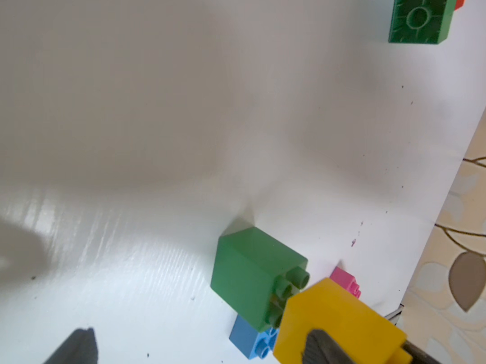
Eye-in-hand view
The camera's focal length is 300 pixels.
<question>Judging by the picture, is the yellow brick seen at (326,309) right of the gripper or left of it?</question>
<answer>Right</answer>
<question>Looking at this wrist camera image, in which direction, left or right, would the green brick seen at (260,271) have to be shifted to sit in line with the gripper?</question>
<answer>Left</answer>
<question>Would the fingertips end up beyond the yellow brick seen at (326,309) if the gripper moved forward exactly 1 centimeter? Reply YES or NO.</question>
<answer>NO</answer>
